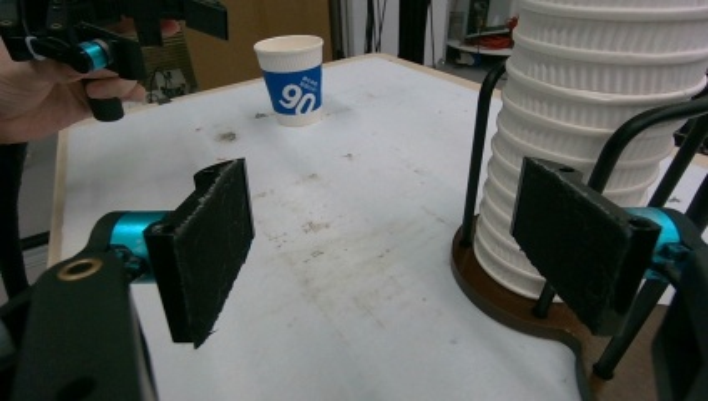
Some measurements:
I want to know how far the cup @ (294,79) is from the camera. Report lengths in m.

0.408

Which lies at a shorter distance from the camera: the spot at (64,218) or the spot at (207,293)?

spot at (207,293)

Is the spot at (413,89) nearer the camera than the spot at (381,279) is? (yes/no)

no

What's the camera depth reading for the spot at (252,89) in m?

0.575

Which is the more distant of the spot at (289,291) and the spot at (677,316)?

spot at (289,291)

